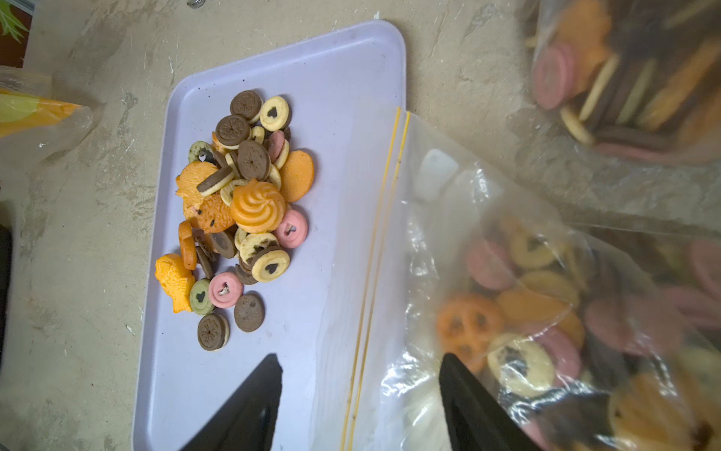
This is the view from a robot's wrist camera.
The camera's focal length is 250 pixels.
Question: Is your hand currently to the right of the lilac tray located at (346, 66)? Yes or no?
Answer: yes

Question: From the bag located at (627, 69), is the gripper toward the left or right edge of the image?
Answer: left

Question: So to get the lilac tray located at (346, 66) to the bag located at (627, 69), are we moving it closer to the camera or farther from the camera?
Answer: closer

